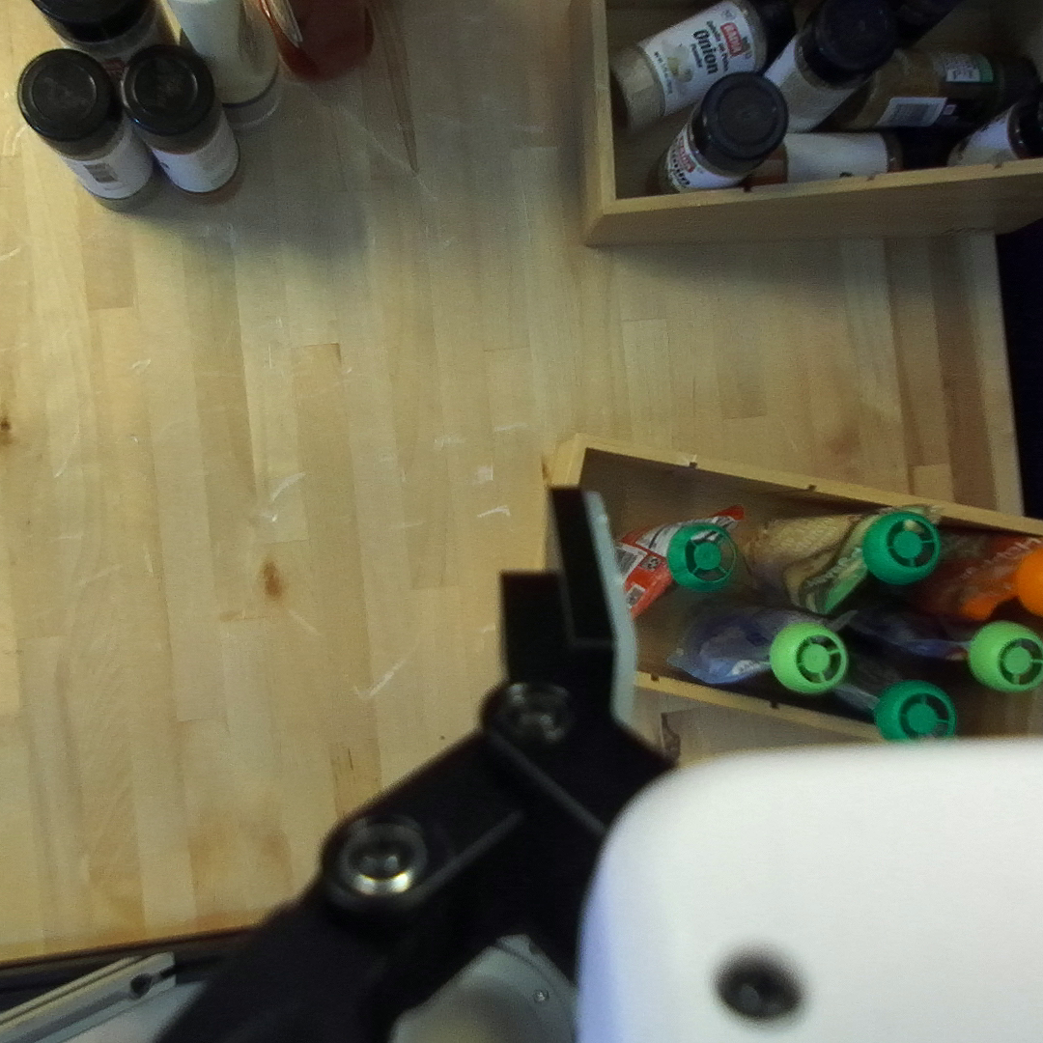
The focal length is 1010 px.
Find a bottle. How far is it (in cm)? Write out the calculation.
Pixel: (65, 96)
Opposite edges: (33, 59), (147, 186)
Size in pixels = √((147 - 33)² + (186 - 59)²) = 171 px
True size ≈ 8.9 cm
Depth = focal length · true size / size in pixels = 1010 · 8.9 / 171 = 52.6 cm
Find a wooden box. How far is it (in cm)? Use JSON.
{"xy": [999, 204], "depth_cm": 56.0}
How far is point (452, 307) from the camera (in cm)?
60.2
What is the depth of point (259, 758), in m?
0.587
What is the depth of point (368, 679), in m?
0.593
